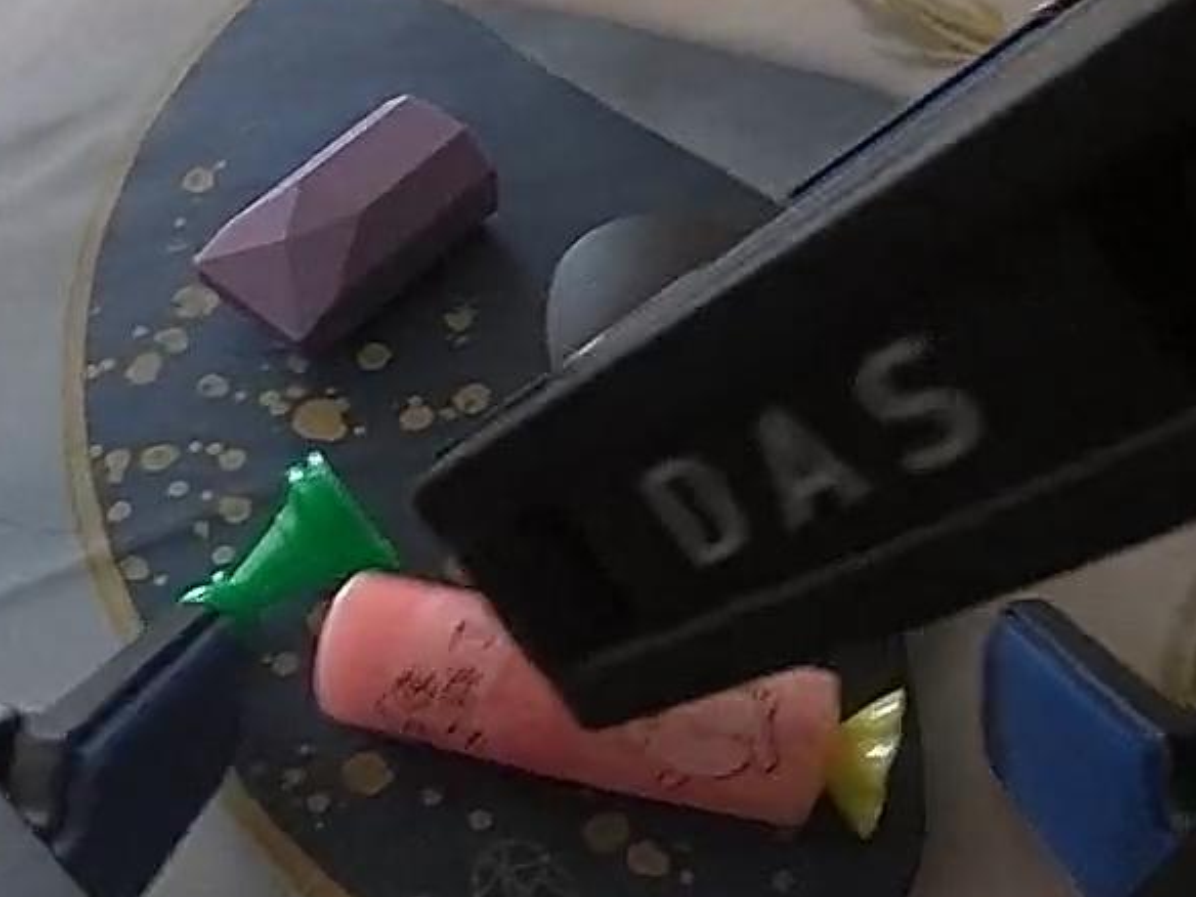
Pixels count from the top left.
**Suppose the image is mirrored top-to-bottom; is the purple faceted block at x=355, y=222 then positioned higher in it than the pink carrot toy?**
no

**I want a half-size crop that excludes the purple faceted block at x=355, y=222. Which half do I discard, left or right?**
left

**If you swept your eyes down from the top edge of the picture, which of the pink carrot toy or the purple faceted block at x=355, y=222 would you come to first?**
the purple faceted block

